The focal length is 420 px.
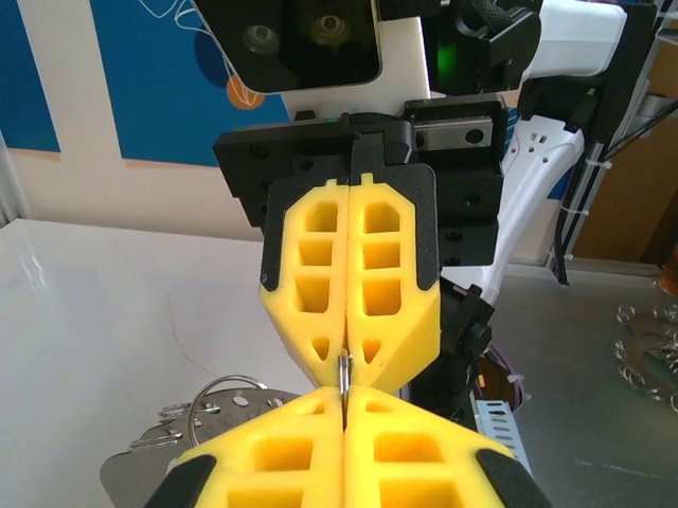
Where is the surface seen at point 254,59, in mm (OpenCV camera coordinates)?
(-24, -54, 116)

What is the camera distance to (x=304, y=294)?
0.391ft

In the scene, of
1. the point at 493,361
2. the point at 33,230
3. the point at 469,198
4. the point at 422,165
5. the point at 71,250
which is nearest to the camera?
the point at 422,165

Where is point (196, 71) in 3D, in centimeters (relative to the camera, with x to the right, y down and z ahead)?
(-22.3, -28.4, 64.5)

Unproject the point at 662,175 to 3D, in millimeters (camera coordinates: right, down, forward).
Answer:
(685, -166, 875)

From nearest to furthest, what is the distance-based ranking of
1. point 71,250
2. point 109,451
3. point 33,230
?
1. point 109,451
2. point 71,250
3. point 33,230

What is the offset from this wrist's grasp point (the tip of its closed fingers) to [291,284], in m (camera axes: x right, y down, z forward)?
(-0.015, -0.026, 0.024)

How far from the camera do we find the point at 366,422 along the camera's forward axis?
0.073m

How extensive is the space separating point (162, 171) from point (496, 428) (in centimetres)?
65.6

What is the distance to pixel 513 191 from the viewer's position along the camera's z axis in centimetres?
41.2

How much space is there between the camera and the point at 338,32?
107 mm

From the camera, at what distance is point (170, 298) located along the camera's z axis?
61.1 cm

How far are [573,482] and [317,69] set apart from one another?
0.477m

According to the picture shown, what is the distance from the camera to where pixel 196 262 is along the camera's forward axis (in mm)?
694

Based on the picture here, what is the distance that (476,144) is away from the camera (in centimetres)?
14.3

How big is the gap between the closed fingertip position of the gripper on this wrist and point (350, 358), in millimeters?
15

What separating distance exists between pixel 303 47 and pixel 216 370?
1.517ft

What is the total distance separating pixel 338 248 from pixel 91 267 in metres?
0.674

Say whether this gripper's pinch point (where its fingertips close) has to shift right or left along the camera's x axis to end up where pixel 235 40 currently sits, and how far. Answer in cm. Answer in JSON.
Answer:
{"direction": "left", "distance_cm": 2.9}

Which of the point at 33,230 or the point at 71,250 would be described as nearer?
the point at 71,250

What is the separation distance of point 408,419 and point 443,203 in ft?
0.318

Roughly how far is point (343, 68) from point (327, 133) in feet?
0.081

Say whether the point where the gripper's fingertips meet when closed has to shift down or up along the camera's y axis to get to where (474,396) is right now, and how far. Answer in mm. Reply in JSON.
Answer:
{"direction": "down", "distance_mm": 138}

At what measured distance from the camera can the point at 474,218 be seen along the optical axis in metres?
0.159

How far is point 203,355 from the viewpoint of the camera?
0.525m

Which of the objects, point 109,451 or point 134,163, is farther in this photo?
point 134,163

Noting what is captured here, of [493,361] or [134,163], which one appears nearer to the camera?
[493,361]
